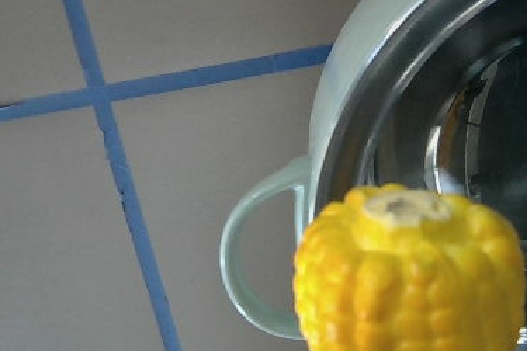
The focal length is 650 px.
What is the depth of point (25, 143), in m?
0.366
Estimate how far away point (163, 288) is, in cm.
39.5
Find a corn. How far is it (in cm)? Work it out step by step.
Position in the image: (412, 280)
Edges: (302, 333), (517, 333)
Apparent size = 517 - 302 = 215 px
Physical size: about 4.4 cm
Depth = focal length * physical size / apparent size = 650 * 4.4 / 215 = 13.3 cm
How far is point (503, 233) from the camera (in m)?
0.136
